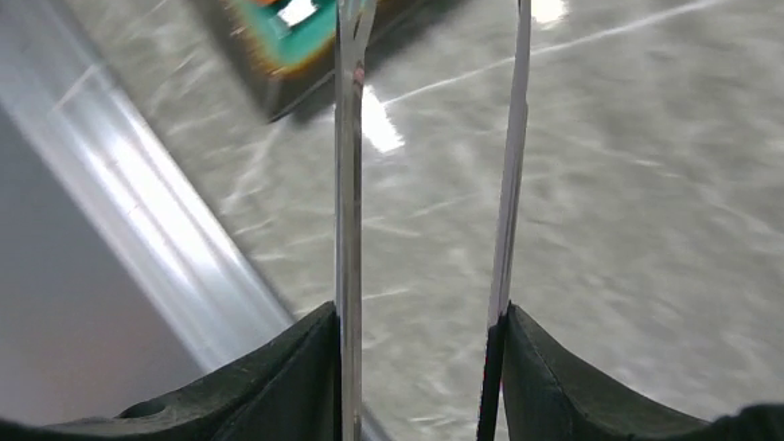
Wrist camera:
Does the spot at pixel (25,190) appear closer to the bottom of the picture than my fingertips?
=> No.
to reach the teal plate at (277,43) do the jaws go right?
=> No.
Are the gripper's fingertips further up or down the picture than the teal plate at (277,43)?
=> Down.
